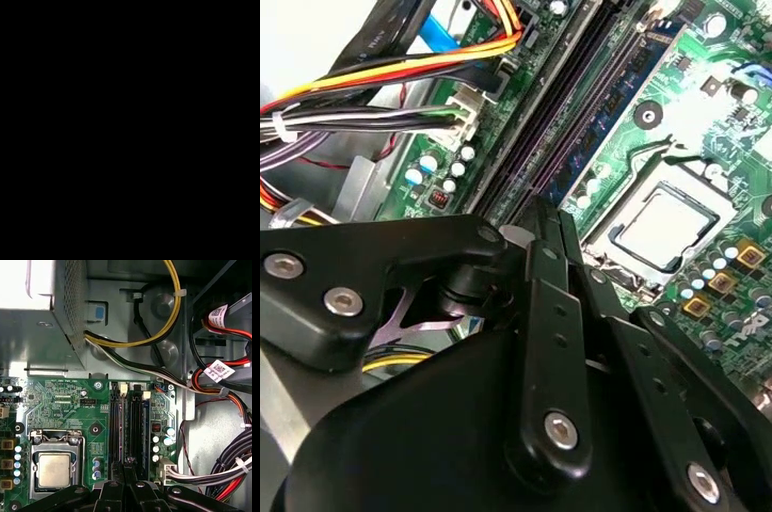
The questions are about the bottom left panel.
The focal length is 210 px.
Measured from the camera, the surface at <176, 363> is 226 mm away.
Between the grey power supply @ <0, 312> and the surface at <110, 432>, the greater distance from the camera belongs to the surface at <110, 432>.
Looking through the camera, the green motherboard @ <63, 402> is about 199 mm away.
In this photo, of the surface at <92, 503> and the surface at <77, 484>, the one closer to the camera is the surface at <92, 503>.
The estimated depth of the surface at <244, 304> from the camera is 147 mm.
distance from the surface at <9, 285> to the grey power supply @ <0, 312> is roughly 9 mm
The surface at <179, 336> appears at a camera distance of 228 mm.
